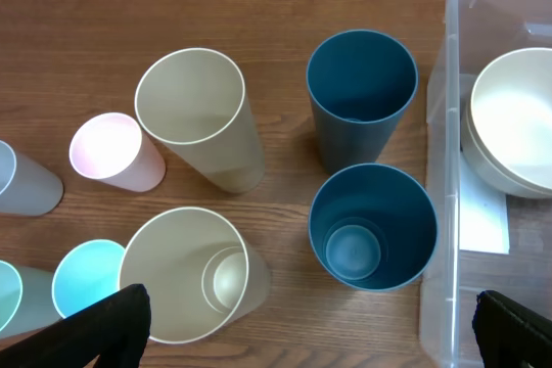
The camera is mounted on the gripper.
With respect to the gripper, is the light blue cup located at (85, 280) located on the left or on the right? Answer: Left, no doubt.
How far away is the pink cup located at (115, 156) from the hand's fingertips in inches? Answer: Close to 14.0 inches.
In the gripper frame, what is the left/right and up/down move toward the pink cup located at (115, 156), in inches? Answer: The alignment correction needed for the pink cup located at (115, 156) in the gripper frame is 8.8 inches to the left and 2.4 inches down.
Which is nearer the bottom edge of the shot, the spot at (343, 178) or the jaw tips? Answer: The jaw tips are nearer the bottom of the shot than the spot at (343, 178).
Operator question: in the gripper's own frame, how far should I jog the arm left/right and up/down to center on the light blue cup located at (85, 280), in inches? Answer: The alignment correction needed for the light blue cup located at (85, 280) in the gripper's frame is 9.3 inches to the left and 6.4 inches down.
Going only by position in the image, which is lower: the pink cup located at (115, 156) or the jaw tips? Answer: The jaw tips are lower in the image.
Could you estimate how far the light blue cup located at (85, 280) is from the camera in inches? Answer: The camera is 13.3 inches from the light blue cup located at (85, 280).
